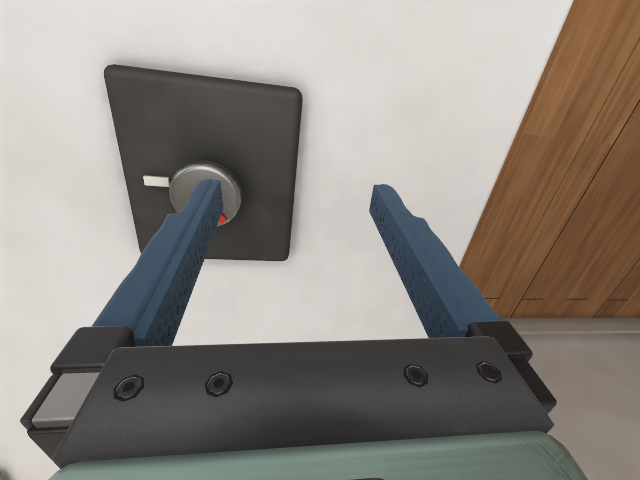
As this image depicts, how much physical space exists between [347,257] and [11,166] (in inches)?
11.82

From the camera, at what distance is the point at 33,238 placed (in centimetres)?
27.5

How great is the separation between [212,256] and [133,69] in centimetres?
15.9

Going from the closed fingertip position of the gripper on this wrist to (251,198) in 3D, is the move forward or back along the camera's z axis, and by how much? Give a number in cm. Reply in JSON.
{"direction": "forward", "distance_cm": 9.9}

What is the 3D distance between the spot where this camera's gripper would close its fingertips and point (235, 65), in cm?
13.3

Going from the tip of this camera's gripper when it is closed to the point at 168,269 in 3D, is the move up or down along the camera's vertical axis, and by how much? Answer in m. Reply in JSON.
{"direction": "down", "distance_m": 0.033}

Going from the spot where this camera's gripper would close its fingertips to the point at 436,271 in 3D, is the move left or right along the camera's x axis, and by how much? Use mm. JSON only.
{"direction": "right", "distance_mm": 51}

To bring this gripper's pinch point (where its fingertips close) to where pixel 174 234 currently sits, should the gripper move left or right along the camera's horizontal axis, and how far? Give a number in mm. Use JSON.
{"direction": "left", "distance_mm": 41}

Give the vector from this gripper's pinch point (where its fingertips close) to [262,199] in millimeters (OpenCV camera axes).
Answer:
(-39, -12, 101)

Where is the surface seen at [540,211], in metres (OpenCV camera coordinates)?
(0.906, -0.117, 1.245)

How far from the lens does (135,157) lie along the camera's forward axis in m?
0.24

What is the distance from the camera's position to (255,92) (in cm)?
22.4

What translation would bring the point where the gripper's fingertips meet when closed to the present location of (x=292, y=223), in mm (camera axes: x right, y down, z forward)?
(-16, 8, 134)

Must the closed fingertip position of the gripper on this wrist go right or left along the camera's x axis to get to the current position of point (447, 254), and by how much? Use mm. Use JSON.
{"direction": "right", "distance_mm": 59}

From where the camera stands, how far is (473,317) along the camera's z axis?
86mm

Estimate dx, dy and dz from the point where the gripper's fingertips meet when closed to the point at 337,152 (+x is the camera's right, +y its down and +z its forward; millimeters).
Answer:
(27, -54, 103)

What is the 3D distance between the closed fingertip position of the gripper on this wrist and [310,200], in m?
0.12

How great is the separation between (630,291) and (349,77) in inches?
83.52

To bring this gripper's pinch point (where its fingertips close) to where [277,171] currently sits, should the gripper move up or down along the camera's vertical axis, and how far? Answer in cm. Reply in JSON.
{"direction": "up", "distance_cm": 3.4}

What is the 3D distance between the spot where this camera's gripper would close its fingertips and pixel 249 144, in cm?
10.2
